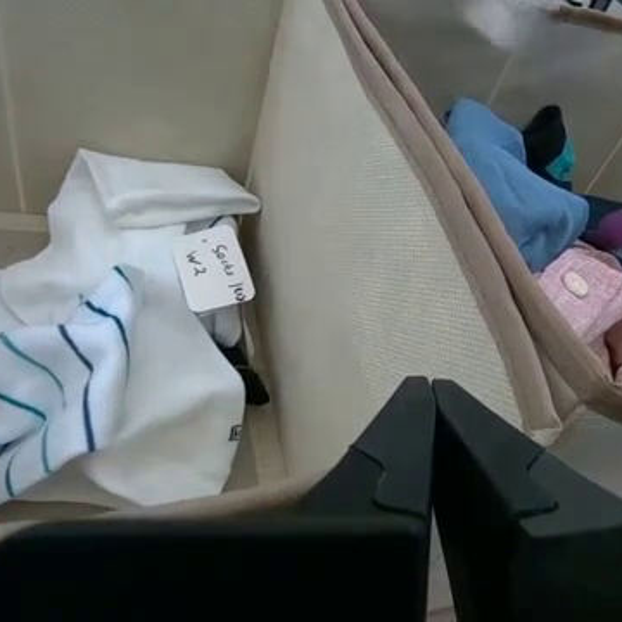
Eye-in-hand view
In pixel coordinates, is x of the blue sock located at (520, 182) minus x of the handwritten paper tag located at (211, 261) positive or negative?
positive
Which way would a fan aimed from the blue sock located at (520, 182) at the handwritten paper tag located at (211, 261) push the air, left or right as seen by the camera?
left
